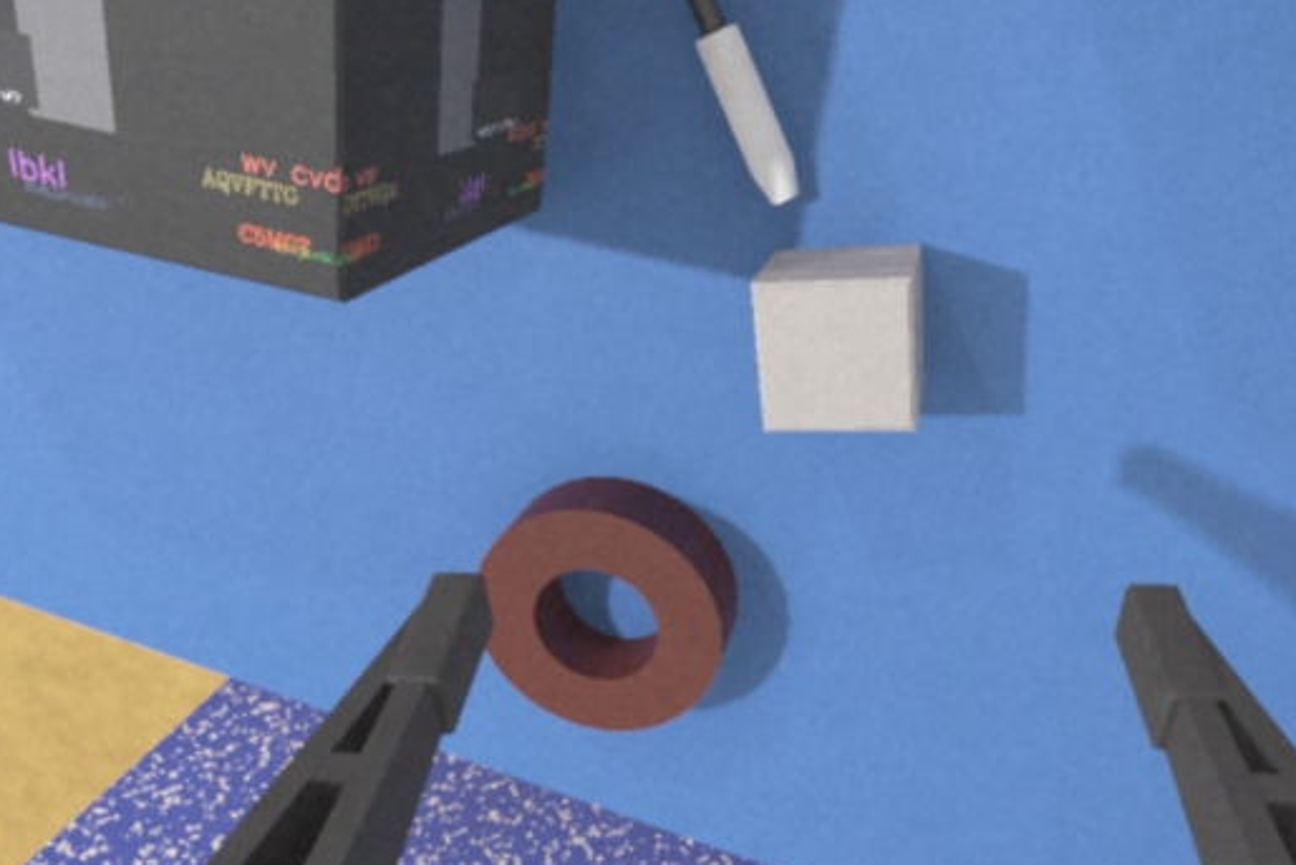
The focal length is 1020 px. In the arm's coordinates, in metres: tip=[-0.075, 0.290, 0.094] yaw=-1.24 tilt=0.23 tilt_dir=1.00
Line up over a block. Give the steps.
Block: at (840, 339)
Where the gripper would land: (869, 369)
Error right in the image ≈ -0.006 m
Error up in the image ≈ 0.006 m
Image right, in the arm's axes = (cos(yaw), sin(yaw)) = (cos(-1.24), sin(-1.24)) = (0.325, -0.946)
Image up, in the arm's axes = (-sin(yaw), cos(yaw)) = (0.946, 0.325)
Move = error right · image right + error up · image up = -0.006 · (0.325, -0.946) + 0.006 · (0.946, 0.325) = (0.004, 0.008) m
Target = tip + move = (-0.075, 0.290) + (0.004, 0.008) = (-0.071, 0.298) m
Distance to move = √(0.004² + 0.008²) = 0.009 m
Lined up before the move (within 0.02 m)? 0.009 < 0.02, so yes
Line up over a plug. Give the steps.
Plug: at (742, 94)
Where the gripper would land: (869, 369)
Error right in the image ≈ -0.030 m
Error up in the image ≈ 0.048 m
Image right, in the arm's axes = (cos(yaw), sin(yaw)) = (cos(-1.24), sin(-1.24)) = (0.325, -0.946)
Image up, in the arm's axes = (-sin(yaw), cos(yaw)) = (0.946, 0.325)
Move = error right · image right + error up · image up = -0.030 · (0.325, -0.946) + 0.048 · (0.946, 0.325) = (0.036, 0.044) m
Target = tip + move = (-0.075, 0.290) + (0.036, 0.044) = (-0.039, 0.334) m
Distance to move = √(0.036² + 0.044²) = 0.057 m
Lined up before the move (within 0.02 m)? 0.057 ≥ 0.02, so no
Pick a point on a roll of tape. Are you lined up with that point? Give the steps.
Roll of tape: at (583, 654)
Where the gripper would land: (869, 369)
Error right in the image ≈ -0.073 m
Error up in the image ≈ -0.089 m
Image right, in the arm's axes = (cos(yaw), sin(yaw)) = (cos(-1.24), sin(-1.24)) = (0.325, -0.946)
Image up, in the arm's axes = (-sin(yaw), cos(yaw)) = (0.946, 0.325)
Move = error right · image right + error up · image up = -0.073 · (0.325, -0.946) + (-0.089) · (0.946, 0.325) = (-0.108, 0.040) m
Target = tip + move = (-0.075, 0.290) + (-0.108, 0.040) = (-0.183, 0.330) m
Distance to move = √((-0.108)² + 0.040²) = 0.115 m
Lined up (within 0.02 m)? 0.115 ≥ 0.02, so no
